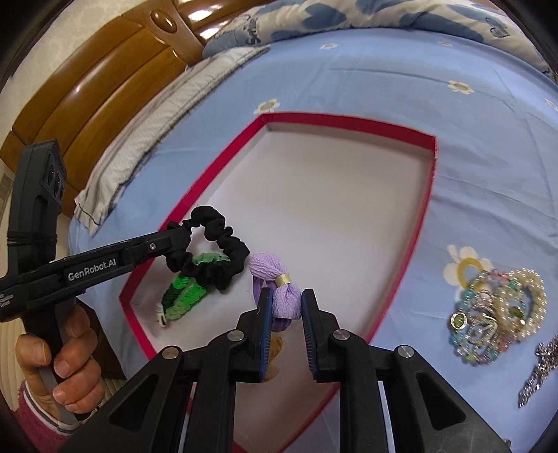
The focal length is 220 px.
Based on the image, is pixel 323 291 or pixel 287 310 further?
pixel 323 291

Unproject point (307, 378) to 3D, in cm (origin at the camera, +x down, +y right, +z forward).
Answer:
(9.1, 1.5, 11.9)

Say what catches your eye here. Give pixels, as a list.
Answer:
- purple hair tie [279,289]

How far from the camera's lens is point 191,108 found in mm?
440

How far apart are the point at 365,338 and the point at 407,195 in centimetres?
11.6

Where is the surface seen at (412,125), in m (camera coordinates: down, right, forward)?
(-0.127, 0.142, 0.183)

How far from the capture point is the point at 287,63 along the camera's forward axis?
14.79 inches

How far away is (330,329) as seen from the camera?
0.082 m

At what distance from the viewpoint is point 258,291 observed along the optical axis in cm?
14.0

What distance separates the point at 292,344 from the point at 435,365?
0.326 ft

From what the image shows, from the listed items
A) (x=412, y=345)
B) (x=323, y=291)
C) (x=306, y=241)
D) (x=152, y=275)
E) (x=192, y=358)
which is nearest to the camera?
(x=192, y=358)

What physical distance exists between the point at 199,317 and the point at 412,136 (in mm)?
252

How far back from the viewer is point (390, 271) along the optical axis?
0.438ft

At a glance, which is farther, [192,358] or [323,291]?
[323,291]

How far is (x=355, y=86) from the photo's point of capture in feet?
0.809

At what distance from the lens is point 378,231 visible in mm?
150

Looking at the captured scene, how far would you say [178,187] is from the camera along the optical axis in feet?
0.914

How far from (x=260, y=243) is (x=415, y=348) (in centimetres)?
14.5
